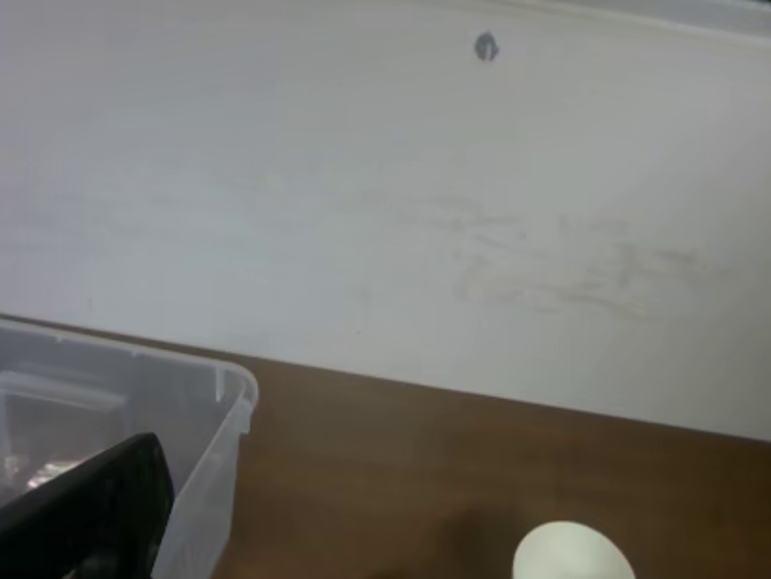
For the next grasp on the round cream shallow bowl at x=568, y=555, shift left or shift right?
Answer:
Right.
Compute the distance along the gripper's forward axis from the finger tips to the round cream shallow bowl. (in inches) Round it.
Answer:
8 inches.
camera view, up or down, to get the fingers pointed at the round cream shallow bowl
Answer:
Down.
